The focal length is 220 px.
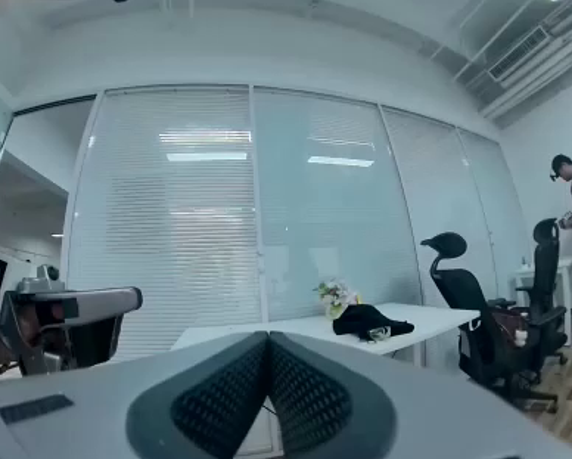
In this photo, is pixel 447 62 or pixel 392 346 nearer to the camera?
pixel 392 346

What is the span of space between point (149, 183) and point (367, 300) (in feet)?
4.831

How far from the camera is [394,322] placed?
27.35 inches

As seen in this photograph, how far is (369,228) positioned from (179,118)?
1.437m

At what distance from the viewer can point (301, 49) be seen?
1.666 m

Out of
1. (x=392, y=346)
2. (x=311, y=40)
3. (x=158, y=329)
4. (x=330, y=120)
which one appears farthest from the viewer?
(x=311, y=40)

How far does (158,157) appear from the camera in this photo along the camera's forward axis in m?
1.182

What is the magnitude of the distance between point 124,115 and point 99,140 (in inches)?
9.47

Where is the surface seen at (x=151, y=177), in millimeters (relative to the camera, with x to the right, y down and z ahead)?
(-781, -299, 1145)

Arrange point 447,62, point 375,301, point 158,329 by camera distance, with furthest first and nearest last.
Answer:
point 447,62, point 375,301, point 158,329

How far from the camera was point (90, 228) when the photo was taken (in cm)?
99.2

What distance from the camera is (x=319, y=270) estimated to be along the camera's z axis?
1.266 m

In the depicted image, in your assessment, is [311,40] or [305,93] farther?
[311,40]

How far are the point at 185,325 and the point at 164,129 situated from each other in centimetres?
118.0

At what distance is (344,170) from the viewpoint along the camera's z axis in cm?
146.3

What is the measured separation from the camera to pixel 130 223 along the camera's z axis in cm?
106.1

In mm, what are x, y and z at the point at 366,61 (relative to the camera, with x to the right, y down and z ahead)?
(820, -1669, 1845)

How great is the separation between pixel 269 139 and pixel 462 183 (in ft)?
6.000

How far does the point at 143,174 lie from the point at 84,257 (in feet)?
1.896

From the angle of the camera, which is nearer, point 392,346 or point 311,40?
point 392,346

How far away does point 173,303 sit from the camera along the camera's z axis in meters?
1.028

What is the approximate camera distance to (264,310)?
1.127 meters

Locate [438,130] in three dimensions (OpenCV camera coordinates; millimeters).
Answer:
(1547, -983, 1900)
